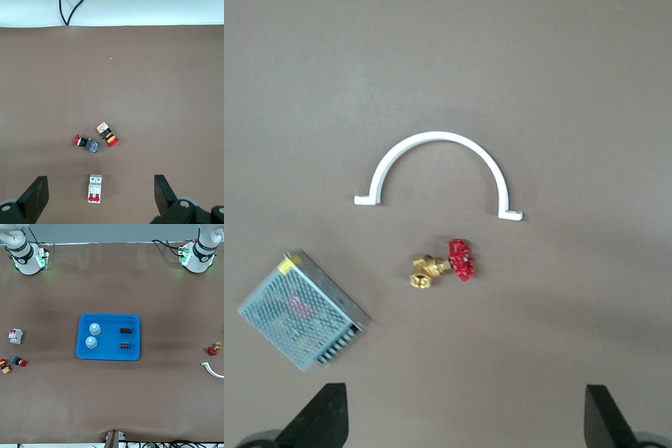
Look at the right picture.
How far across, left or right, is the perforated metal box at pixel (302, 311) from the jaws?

8.9 inches left

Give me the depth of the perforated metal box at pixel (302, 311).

19.6 inches

